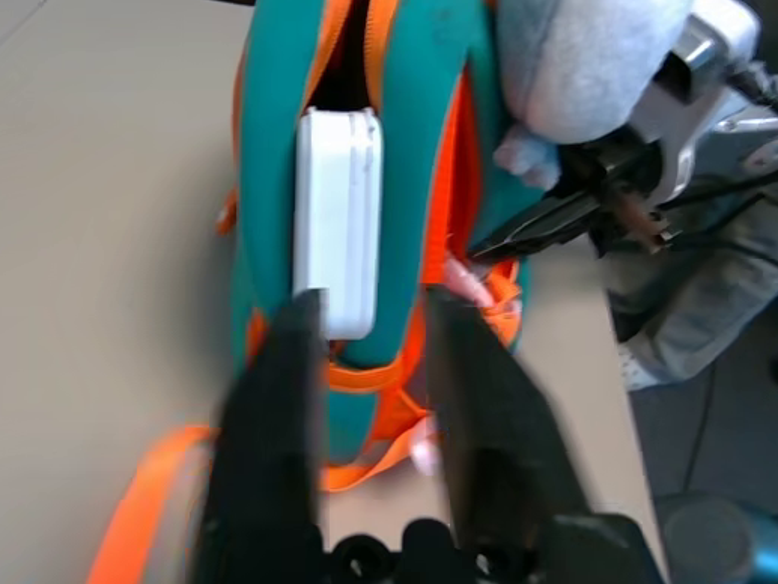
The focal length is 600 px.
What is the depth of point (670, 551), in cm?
49.0
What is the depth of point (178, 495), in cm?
31.4
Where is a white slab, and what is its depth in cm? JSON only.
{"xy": [339, 219], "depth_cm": 21.8}
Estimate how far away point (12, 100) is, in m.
0.517
